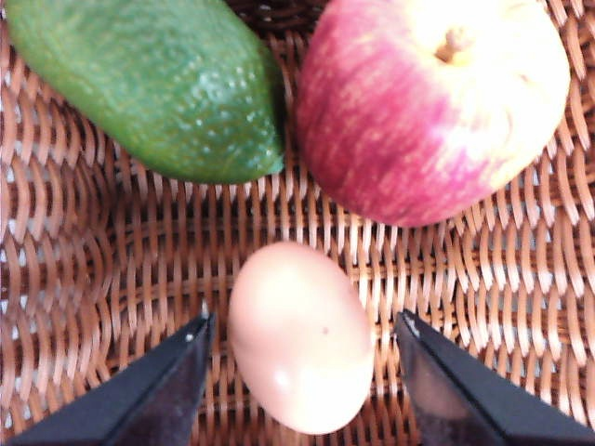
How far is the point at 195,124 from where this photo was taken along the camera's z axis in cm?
10.9

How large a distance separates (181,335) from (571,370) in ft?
0.389

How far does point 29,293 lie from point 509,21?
0.144 metres

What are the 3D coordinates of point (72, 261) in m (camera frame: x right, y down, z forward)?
(-0.074, 0.012, 0.134)

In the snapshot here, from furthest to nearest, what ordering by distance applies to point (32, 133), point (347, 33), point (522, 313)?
1. point (522, 313)
2. point (32, 133)
3. point (347, 33)

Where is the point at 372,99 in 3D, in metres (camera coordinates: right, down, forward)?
(0.014, -0.028, 0.095)

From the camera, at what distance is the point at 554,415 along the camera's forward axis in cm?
7.4

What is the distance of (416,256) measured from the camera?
166 mm

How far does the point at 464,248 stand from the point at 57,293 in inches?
5.55

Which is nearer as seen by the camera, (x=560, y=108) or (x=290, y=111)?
(x=560, y=108)

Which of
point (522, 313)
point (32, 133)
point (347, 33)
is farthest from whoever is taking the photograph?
point (522, 313)

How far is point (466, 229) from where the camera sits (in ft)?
0.538

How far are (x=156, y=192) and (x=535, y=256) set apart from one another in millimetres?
133

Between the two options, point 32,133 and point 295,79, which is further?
point 295,79

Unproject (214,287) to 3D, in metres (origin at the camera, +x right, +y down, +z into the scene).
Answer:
(-0.035, 0.024, 0.155)

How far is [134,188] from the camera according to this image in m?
0.151

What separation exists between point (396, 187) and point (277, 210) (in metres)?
0.064

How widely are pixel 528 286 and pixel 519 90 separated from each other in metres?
0.075

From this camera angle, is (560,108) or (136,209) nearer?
(560,108)

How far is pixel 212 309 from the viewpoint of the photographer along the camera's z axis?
6.09 inches

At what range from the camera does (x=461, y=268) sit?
0.165 meters

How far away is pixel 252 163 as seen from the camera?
0.125 metres

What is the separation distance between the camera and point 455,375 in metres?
0.088
